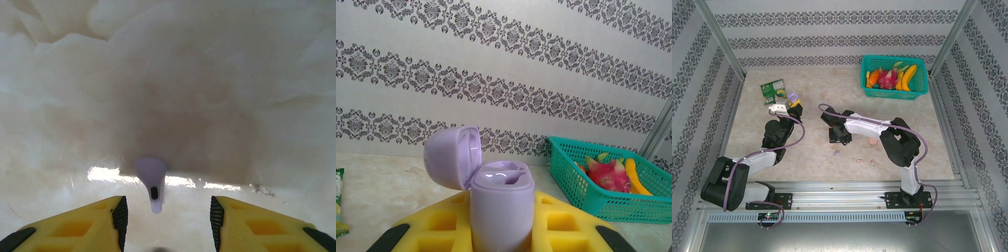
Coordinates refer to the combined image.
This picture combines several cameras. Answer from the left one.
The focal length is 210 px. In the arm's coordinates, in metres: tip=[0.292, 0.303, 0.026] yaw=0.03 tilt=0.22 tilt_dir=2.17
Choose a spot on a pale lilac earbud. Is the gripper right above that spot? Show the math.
Pale lilac earbud: at (151, 182)
Spot straight below the gripper: (172, 186)
Gap right in the image ≈ -0.010 m
Gap up in the image ≈ 0.003 m
Image right, in the arm's axes = (cos(yaw), sin(yaw)) = (cos(0.03), sin(0.03)) = (1.000, 0.030)
Image up, in the arm's axes = (-sin(yaw), cos(yaw)) = (-0.030, 1.000)
Move = gap right × image right + gap up × image up = -0.010 × (1.000, 0.030) + 0.003 × (-0.030, 1.000) = (-0.010, 0.003) m
Goal = tip + move = (0.292, 0.303) + (-0.010, 0.003) = (0.282, 0.306) m
Length of the move = √((-0.010)² + 0.003²) = 0.010 m
Lined up (within 0.02 m)? 0.010 < 0.02, so yes
